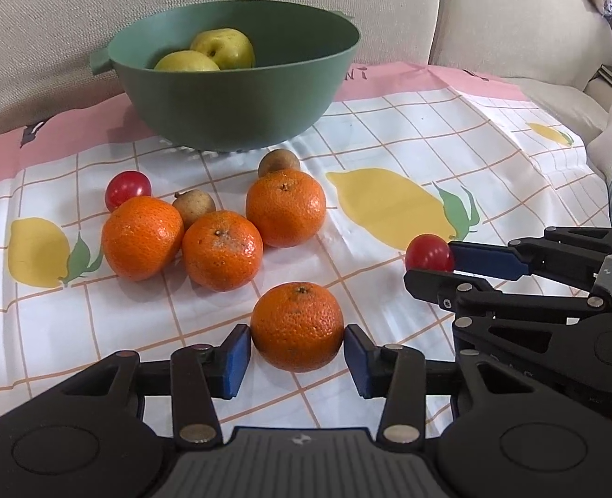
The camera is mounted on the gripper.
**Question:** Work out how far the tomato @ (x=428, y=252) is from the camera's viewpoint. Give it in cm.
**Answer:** approx. 19.2 cm

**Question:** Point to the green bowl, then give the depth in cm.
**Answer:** (x=233, y=93), 17.8 cm

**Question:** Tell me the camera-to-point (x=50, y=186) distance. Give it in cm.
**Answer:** approx. 20.6 cm

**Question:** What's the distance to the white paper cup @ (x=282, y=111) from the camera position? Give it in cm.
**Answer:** not visible

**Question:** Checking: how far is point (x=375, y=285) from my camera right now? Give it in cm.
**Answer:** approx. 21.0 cm

